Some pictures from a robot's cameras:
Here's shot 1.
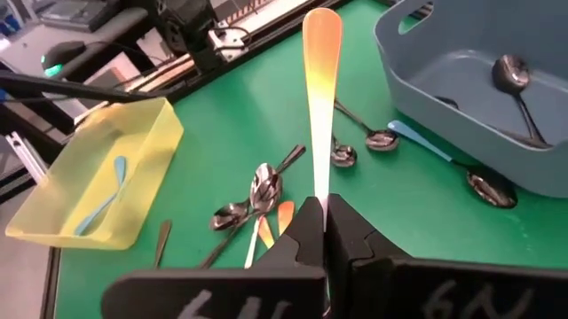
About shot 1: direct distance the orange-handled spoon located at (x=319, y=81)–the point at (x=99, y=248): 0.44 m
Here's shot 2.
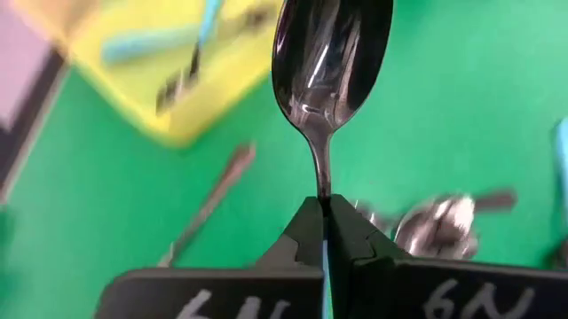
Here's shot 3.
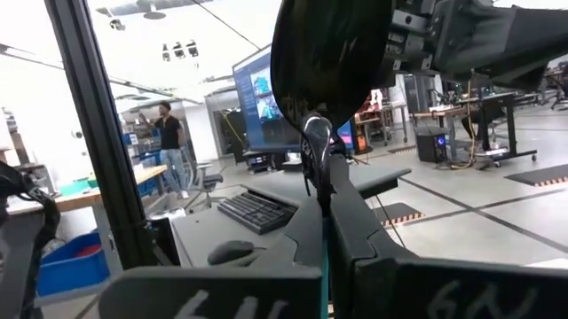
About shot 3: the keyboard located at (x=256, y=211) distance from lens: 1.02 m
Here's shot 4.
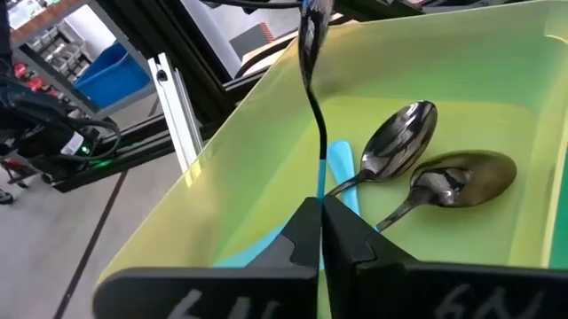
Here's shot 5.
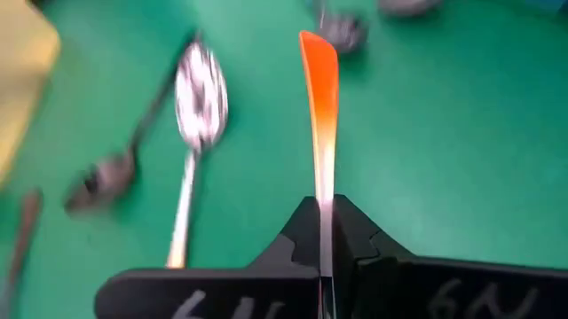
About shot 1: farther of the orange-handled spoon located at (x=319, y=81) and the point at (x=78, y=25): the point at (x=78, y=25)
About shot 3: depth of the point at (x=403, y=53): 0.24 m
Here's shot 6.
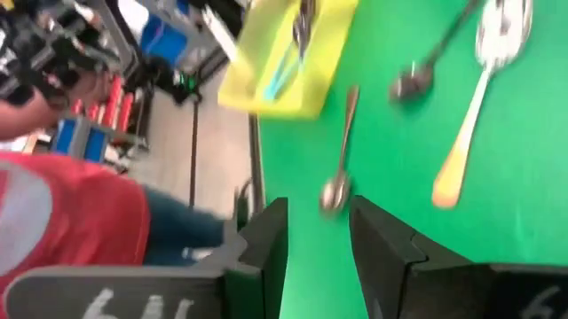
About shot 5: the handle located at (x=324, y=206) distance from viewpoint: 0.10 m
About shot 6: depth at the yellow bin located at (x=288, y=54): 0.49 m
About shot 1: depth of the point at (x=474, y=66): 0.41 m
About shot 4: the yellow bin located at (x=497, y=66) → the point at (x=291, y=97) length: 0.15 m
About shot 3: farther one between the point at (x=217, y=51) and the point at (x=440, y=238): the point at (x=217, y=51)
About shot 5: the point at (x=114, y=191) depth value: 0.20 m
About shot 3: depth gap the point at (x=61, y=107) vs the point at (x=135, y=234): 3.06 m
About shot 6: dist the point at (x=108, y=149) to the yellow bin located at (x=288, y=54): 3.57 m
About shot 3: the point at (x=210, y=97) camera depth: 5.21 m
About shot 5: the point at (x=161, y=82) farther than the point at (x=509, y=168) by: 0.10 m
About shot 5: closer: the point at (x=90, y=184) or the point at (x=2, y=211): the point at (x=90, y=184)
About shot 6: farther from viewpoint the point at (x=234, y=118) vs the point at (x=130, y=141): the point at (x=130, y=141)
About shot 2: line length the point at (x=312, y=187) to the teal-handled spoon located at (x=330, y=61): 0.15 m
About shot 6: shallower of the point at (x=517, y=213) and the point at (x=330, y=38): the point at (x=517, y=213)
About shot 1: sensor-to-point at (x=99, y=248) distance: 0.41 m
